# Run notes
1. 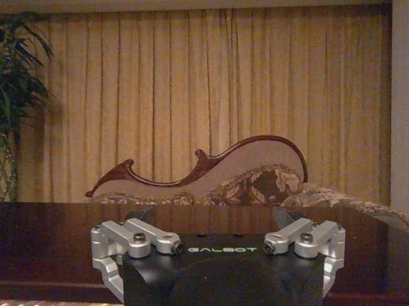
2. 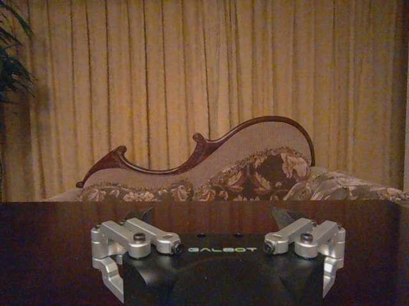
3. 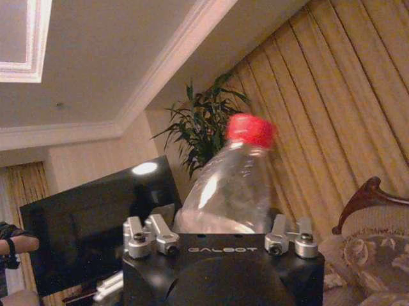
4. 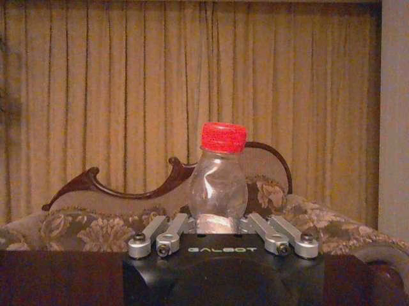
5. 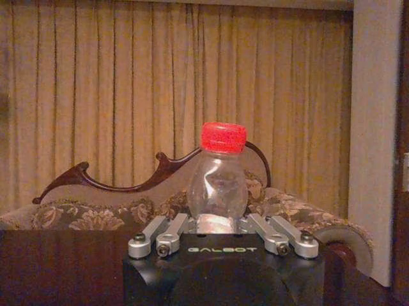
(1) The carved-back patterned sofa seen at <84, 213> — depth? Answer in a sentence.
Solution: Measured from the camera, the carved-back patterned sofa seen at <84, 213> is 5.1 feet away.
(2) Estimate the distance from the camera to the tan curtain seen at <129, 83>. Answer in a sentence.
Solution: The distance between the lens and the tan curtain seen at <129, 83> is 7.6 feet.
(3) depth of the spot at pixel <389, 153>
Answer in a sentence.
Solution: The spot at pixel <389, 153> appears at a camera distance of 5.4 feet.
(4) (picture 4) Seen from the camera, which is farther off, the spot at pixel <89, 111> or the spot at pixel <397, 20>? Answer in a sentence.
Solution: When the spot at pixel <89, 111> and the spot at pixel <397, 20> are compared by camera distance, the farther is the spot at pixel <89, 111>.
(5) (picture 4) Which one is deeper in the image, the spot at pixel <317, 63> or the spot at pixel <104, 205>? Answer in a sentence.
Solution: Between the spot at pixel <104, 205> and the spot at pixel <317, 63>, the more distant from the lens is the spot at pixel <317, 63>.
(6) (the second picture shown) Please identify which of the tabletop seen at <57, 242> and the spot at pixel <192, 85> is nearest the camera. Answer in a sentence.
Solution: The nearer to the camera, of the tabletop seen at <57, 242> and the spot at pixel <192, 85>, is the tabletop seen at <57, 242>.
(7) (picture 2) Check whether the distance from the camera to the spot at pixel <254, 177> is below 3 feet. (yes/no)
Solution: No.
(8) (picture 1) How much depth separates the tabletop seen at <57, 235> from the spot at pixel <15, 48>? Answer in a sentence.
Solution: The depth gap between the tabletop seen at <57, 235> and the farther spot at pixel <15, 48> is 4.9 feet.
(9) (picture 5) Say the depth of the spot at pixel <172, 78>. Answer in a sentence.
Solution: The depth of the spot at pixel <172, 78> is 7.6 feet.
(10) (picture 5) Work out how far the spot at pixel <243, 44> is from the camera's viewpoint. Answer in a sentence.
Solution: The distance from the camera to the spot at pixel <243, 44> is 7.8 feet.
